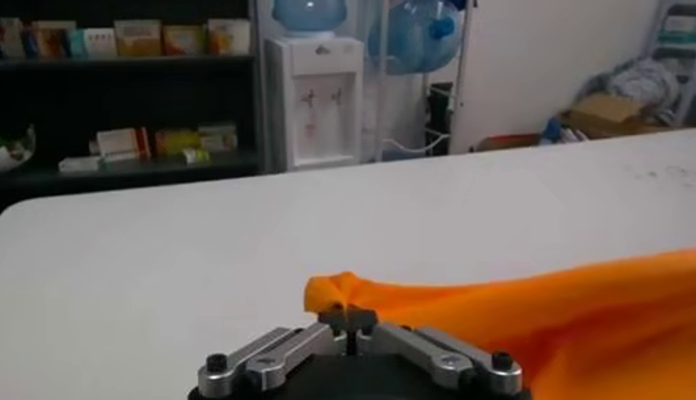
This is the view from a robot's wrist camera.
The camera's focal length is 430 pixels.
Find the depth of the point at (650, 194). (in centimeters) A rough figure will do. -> Approximately 58 centimeters.
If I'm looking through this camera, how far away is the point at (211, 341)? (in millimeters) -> 313 millimeters from the camera.
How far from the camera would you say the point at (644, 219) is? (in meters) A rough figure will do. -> 0.52 meters.
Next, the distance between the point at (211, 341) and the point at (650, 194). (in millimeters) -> About 571 millimeters.
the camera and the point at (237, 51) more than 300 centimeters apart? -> no
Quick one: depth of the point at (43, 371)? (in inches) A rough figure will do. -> Around 11 inches.
